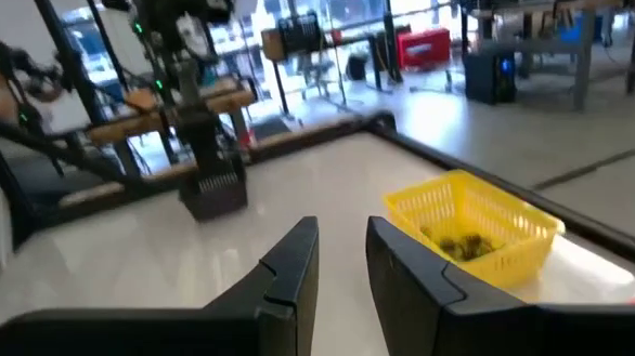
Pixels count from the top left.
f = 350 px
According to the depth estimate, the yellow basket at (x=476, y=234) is 0.41 meters from the camera.
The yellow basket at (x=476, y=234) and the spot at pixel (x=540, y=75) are 4.20 meters apart.
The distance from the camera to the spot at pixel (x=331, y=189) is 0.58 meters.
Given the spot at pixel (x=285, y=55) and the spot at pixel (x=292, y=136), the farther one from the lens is the spot at pixel (x=285, y=55).
